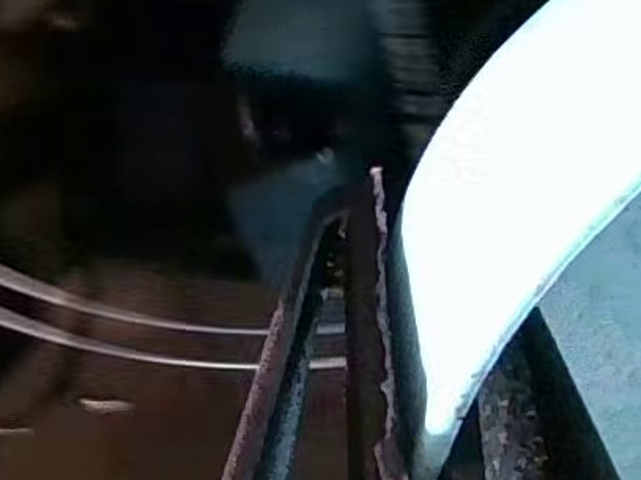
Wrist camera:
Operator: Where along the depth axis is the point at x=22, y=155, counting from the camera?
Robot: ~15.8 cm
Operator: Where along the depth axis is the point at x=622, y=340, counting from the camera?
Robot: ~16.5 cm
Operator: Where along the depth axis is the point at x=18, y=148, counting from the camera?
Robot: ~15.8 cm
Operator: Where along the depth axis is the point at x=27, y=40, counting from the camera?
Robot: ~15.3 cm
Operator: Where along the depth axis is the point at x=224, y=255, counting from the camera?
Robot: ~17.5 cm
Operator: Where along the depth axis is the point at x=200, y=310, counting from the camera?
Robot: ~17.6 cm
